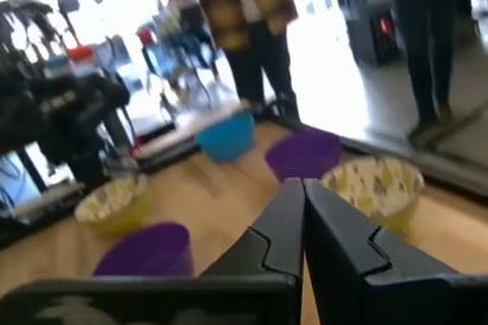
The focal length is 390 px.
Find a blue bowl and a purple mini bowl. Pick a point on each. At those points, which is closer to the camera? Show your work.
Blue bowl: pixel (232, 143), depth ≈ 70.4 cm
Purple mini bowl: pixel (150, 253), depth ≈ 50.1 cm
Comparison: 50.1 < 70.4
Closer: purple mini bowl
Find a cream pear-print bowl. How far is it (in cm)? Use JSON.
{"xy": [378, 182], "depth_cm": 46.8}
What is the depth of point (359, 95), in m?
3.160
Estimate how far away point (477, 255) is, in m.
0.363
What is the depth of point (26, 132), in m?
0.508
